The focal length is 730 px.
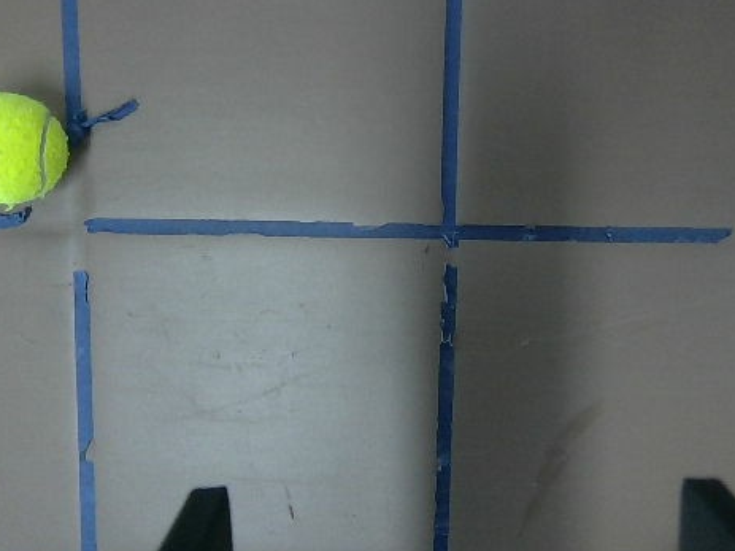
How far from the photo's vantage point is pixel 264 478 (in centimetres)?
51.3

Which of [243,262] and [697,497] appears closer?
[697,497]

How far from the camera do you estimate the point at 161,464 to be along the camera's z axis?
51.3cm

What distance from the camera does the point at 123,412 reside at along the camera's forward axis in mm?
506

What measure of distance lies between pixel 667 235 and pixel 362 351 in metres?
0.215

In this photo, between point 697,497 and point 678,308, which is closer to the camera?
point 697,497

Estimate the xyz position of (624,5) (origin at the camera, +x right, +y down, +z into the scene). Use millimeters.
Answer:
(162, -170, 448)

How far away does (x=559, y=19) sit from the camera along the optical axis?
45.1 cm

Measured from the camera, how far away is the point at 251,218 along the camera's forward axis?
18.89 inches

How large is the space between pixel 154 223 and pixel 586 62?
296mm

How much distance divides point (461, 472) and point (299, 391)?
124mm

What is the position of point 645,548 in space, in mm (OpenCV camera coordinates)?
(194, 190, 516)

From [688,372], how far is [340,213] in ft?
0.843

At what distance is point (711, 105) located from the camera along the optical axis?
45.8 centimetres

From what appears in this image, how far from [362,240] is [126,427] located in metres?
0.205

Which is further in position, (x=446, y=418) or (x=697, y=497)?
(x=446, y=418)

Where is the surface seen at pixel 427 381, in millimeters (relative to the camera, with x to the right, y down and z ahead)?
(41, 71, 497)

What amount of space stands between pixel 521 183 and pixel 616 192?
63mm

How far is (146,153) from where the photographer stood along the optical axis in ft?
1.553

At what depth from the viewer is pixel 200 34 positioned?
458 mm

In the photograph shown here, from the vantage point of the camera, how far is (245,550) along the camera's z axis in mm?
523
